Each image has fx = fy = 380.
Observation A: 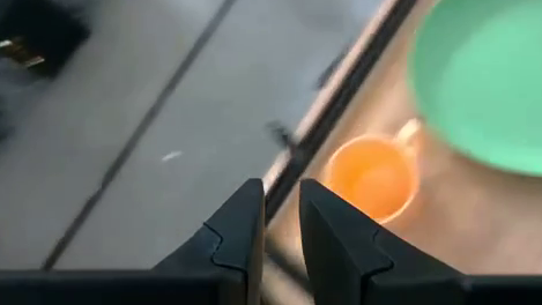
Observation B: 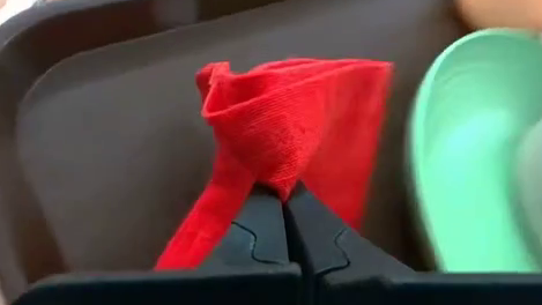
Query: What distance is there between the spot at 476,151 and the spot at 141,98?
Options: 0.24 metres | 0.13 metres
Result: 0.24 metres
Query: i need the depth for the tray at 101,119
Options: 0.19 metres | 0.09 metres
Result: 0.19 metres
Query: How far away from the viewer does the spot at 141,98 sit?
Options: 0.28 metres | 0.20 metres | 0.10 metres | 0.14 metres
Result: 0.20 metres
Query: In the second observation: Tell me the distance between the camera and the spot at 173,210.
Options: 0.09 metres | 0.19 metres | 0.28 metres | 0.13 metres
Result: 0.19 metres
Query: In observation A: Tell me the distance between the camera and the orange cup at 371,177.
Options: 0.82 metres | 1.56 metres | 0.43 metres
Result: 0.43 metres
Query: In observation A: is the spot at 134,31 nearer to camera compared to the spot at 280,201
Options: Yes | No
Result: No
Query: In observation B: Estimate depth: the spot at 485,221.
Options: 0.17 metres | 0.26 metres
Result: 0.26 metres
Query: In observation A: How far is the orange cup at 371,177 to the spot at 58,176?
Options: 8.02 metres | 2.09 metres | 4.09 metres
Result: 2.09 metres
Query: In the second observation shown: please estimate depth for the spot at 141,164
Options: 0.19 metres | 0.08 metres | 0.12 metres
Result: 0.19 metres
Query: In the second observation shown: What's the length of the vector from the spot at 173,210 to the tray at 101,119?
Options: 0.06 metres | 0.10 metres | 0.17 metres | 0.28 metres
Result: 0.06 metres
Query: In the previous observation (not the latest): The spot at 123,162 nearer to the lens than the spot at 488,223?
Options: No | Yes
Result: No
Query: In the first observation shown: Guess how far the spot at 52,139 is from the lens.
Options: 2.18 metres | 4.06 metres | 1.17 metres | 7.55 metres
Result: 2.18 metres
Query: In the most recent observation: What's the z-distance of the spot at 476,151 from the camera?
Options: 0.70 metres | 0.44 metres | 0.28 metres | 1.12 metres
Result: 0.28 metres
